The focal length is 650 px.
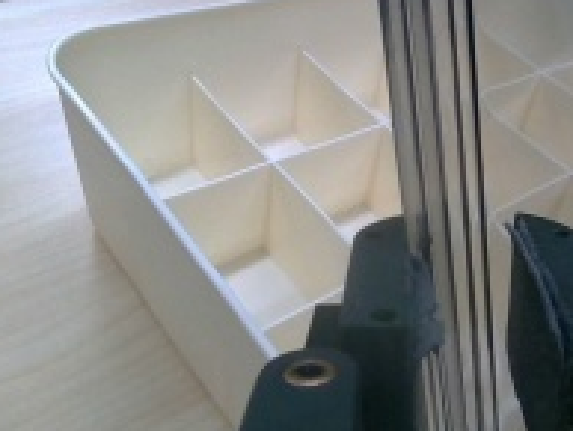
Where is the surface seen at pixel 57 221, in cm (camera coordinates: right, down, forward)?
(-9.2, 0.3, 28.6)

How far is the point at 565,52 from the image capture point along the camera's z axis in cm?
13.8

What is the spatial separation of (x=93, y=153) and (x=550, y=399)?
0.19 m

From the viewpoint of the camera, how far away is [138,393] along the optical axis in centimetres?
23.4

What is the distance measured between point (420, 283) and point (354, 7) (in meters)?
0.26

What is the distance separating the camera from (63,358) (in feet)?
0.79

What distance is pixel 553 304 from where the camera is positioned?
7.8cm

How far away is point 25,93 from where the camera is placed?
342mm

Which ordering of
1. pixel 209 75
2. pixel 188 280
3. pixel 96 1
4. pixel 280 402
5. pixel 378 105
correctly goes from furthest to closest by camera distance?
pixel 96 1 → pixel 378 105 → pixel 209 75 → pixel 188 280 → pixel 280 402

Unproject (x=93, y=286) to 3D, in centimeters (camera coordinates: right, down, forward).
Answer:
(-7.2, 2.8, 26.4)

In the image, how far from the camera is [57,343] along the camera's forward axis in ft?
0.81

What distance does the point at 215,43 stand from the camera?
0.930ft

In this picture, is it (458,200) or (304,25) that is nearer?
(458,200)

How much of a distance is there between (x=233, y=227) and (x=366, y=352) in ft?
0.62

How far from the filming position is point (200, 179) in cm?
30.6

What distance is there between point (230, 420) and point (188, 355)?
1.08 inches

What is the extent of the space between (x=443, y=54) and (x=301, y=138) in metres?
0.26

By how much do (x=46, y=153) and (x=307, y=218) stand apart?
136 mm

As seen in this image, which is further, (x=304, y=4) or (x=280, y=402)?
(x=304, y=4)

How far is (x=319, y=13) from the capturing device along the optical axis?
0.31 m

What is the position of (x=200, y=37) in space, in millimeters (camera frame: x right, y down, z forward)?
(-34, -73, 277)

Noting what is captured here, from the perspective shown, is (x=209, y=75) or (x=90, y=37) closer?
(x=90, y=37)

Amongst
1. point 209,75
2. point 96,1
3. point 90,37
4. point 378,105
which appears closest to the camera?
point 90,37
